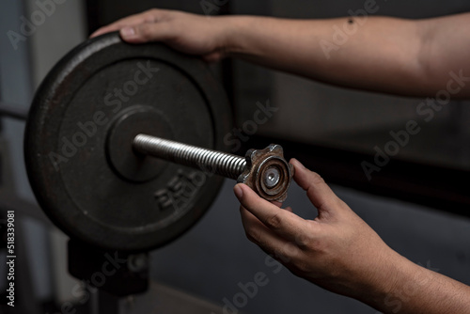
**Question:** Give your best guess for how wide the steel weight plate at [105, 133] is.
**Answer:** 25.1 cm

**Question:** width check, the rusty spinlock collar at [268, 172] vs 8 cm: is it wider
Yes or no?
**Answer:** no

**Question:** Between the rusty spinlock collar at [268, 172] and the steel weight plate at [105, 133], which is at greater depth?
**Answer:** the steel weight plate

**Question:** how far the rusty spinlock collar at [268, 172] from the steel weight plate at [105, 133]
**Answer:** 25.6 cm

